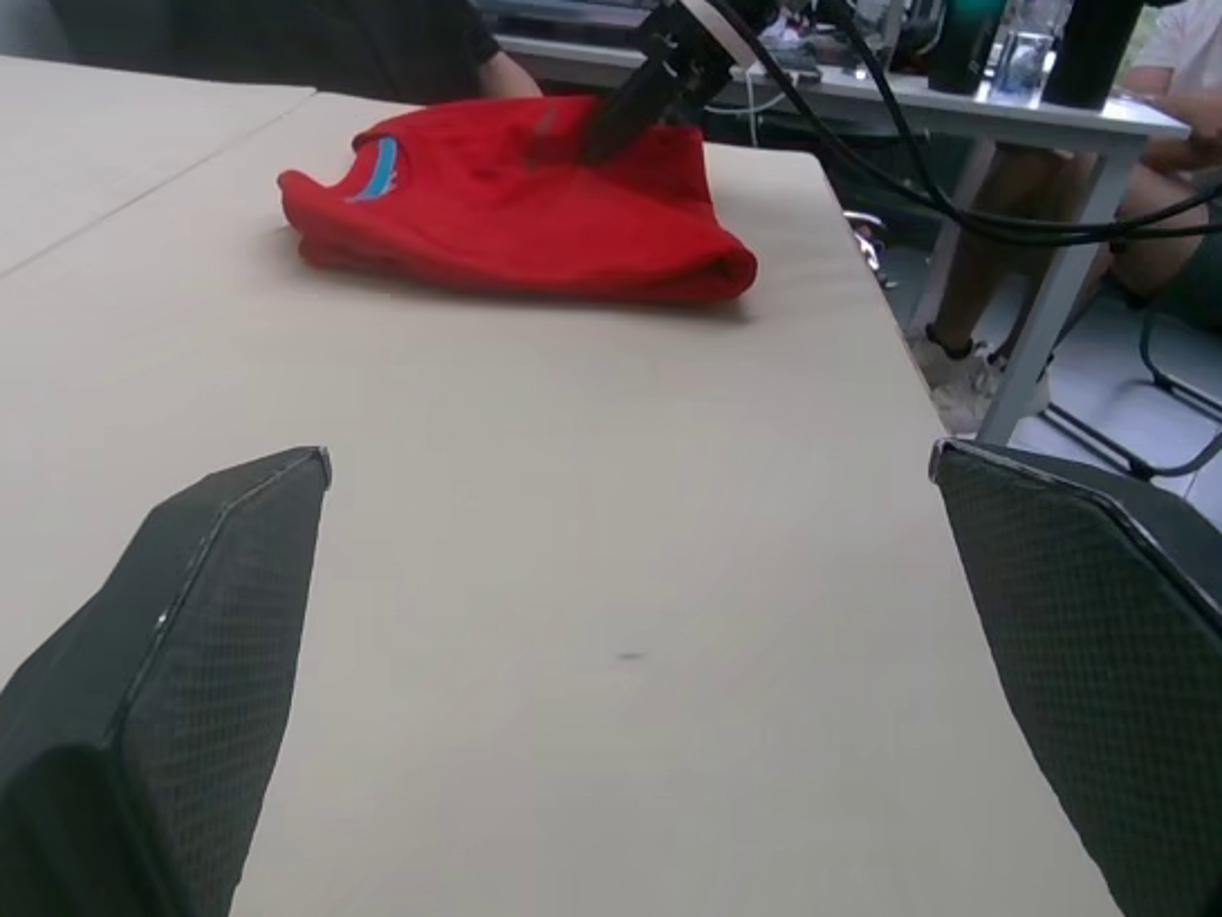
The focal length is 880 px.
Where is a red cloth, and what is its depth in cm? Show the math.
Location: (460, 193)
Opposite edges: (280, 184), (711, 204)
Span in the image = √((711 − 280)² + (204 − 184)²) = 431 px
True span ≈ 22.5 cm
Depth = focal length × true span / span in the image = 880 × 22.5 / 431 = 45.9 cm
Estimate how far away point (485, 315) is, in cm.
36.5
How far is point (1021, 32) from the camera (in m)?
1.045
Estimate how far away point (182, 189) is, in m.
0.471
